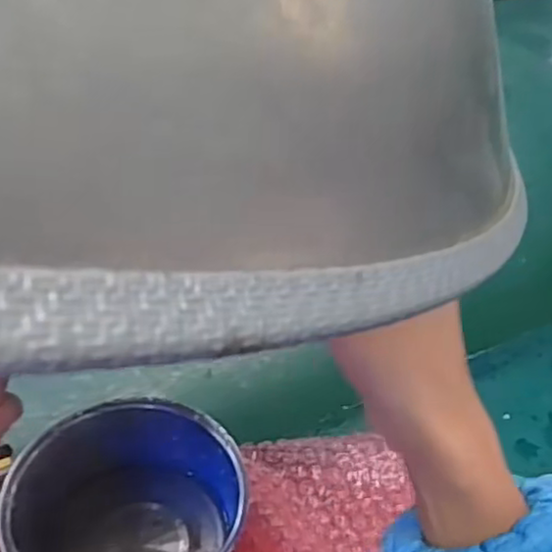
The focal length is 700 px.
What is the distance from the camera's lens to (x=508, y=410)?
496 mm

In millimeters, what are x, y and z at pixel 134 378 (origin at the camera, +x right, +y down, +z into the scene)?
(-100, 74, 508)

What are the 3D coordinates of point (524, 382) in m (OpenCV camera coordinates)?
(0.188, 0.081, 0.510)

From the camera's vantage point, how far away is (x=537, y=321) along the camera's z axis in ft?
1.79

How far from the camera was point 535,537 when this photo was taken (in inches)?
9.78

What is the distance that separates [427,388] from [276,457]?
203 millimetres

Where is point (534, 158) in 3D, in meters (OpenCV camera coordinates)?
(0.299, -0.135, 0.794)

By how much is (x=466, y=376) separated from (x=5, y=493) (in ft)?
0.79

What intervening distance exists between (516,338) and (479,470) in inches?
11.40

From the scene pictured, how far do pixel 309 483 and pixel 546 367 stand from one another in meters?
0.22

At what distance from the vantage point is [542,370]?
1.712ft

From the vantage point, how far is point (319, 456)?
1.472 feet

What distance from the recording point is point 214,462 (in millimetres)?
426

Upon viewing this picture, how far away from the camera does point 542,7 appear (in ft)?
3.42

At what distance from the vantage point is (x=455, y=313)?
0.911 feet

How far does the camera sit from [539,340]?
530 millimetres
